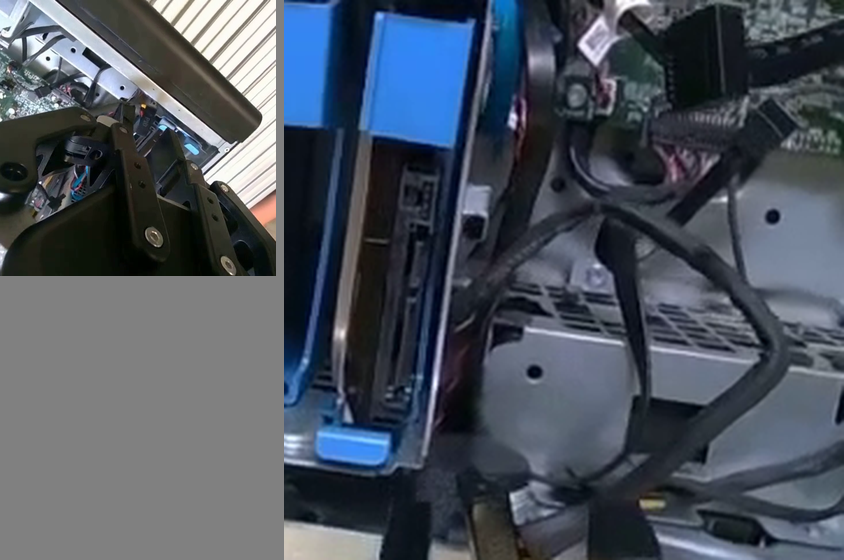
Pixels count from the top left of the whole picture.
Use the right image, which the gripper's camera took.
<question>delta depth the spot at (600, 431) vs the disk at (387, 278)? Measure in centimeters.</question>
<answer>6.4 cm</answer>
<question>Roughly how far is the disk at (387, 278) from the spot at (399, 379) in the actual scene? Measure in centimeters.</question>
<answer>2.4 cm</answer>
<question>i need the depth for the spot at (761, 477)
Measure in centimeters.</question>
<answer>26.3 cm</answer>
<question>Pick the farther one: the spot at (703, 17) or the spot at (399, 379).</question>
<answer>The spot at (399, 379)</answer>
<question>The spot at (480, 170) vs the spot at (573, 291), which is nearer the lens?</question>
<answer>The spot at (480, 170)</answer>
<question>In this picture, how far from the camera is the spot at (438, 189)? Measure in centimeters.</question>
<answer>20.1 cm</answer>
